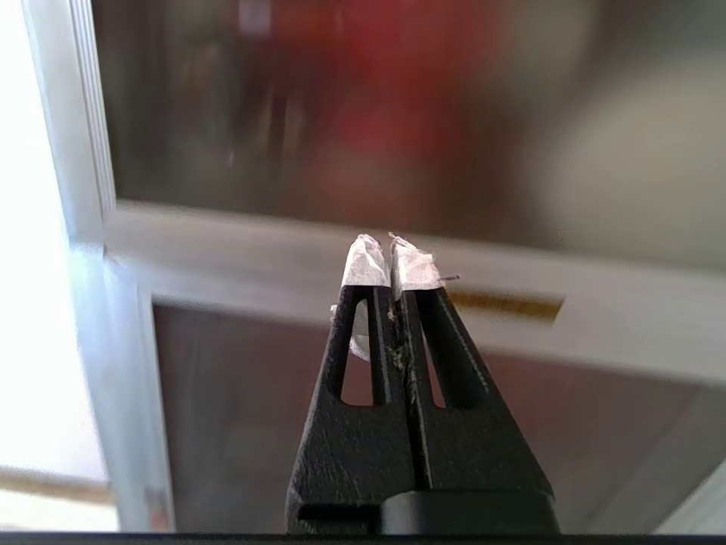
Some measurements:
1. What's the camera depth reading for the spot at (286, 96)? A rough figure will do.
approx. 31 cm
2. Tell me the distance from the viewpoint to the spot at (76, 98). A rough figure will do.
approx. 30 cm
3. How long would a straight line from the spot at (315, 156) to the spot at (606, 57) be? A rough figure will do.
approx. 19 cm
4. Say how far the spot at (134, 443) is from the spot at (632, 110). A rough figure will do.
approx. 53 cm
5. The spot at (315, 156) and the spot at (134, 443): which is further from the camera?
the spot at (134, 443)
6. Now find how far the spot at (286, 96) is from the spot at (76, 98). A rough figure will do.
approx. 13 cm
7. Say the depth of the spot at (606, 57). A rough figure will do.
approx. 30 cm
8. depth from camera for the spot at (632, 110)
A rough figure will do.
approx. 32 cm
